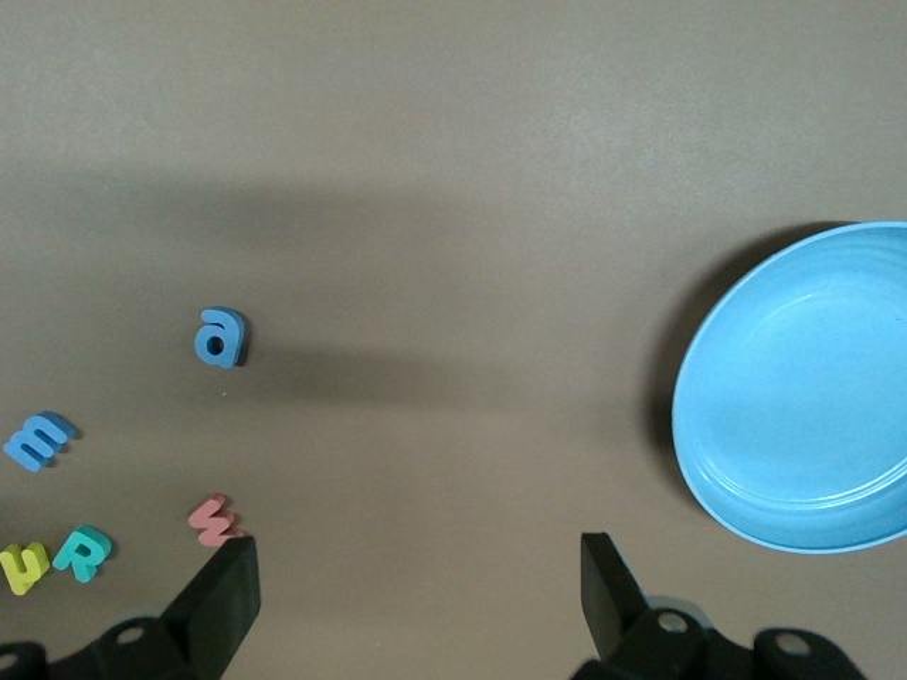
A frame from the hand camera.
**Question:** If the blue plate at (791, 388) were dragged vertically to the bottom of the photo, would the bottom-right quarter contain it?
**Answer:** Yes.

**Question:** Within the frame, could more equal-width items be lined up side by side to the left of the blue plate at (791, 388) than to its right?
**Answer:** Yes.

